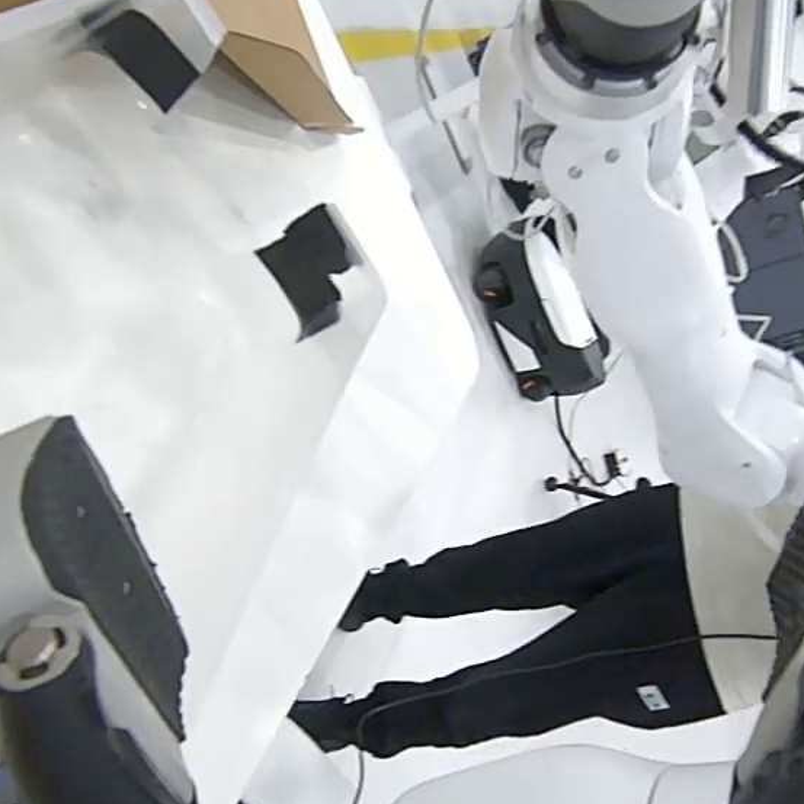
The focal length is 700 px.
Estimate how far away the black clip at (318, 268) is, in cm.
42.0
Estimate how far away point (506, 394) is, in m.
2.94
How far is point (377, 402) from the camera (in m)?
0.58
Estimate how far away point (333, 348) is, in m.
0.40
